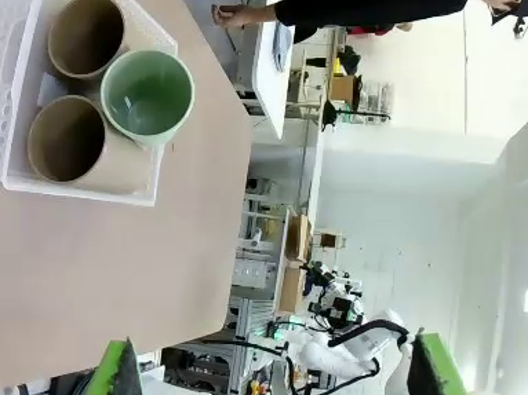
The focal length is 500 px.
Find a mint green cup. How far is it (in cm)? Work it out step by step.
Pixel: (146, 91)
Edge pixels: (126, 136), (167, 53)
Span in pixels = √((167 - 126)² + (136 - 53)²) = 93 px
Real span ≈ 8.8 cm
Distance = focal length × real span / span in pixels = 500 × 8.8 / 93 = 47.3 cm
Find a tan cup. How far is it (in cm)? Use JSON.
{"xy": [76, 152], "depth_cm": 50.5}
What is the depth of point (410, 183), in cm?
474.0
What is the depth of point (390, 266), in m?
4.78
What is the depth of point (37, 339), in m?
0.49
